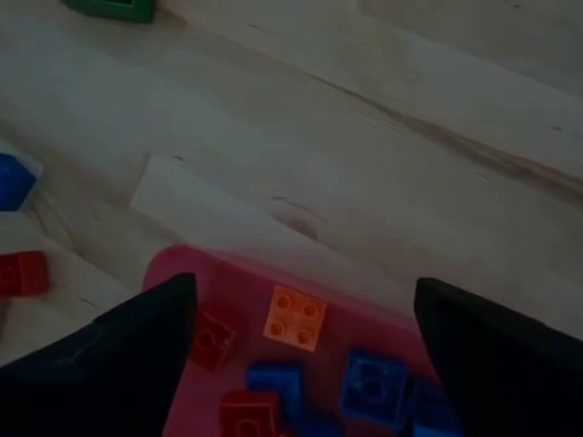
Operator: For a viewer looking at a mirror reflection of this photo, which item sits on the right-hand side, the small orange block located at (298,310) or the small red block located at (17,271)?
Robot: The small red block.
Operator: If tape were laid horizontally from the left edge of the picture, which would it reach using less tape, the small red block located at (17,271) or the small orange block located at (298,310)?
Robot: The small red block.
